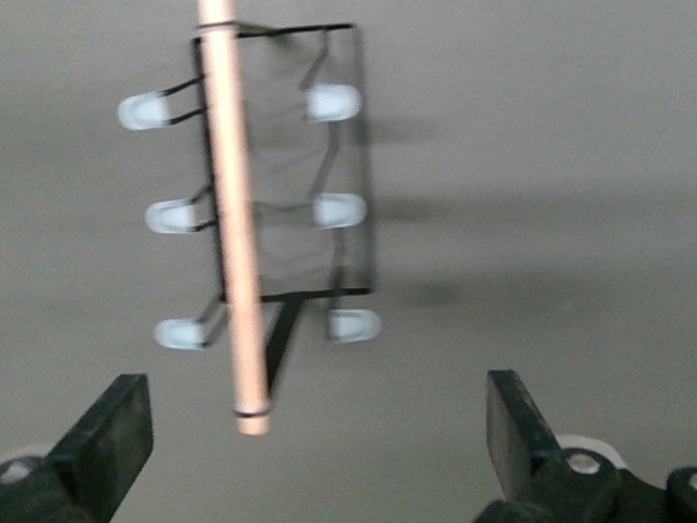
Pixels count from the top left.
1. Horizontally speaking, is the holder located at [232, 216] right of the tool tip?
Nope
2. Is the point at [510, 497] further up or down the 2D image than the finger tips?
The point at [510, 497] is further down in the 2D image.
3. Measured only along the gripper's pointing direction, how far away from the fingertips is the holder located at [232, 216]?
Something like 15.2 centimeters.
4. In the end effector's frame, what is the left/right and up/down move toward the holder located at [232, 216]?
It's 5.7 centimeters left and 3.6 centimeters up.
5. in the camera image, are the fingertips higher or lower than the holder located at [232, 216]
In the camera image, the fingertips appear lower than the holder located at [232, 216].
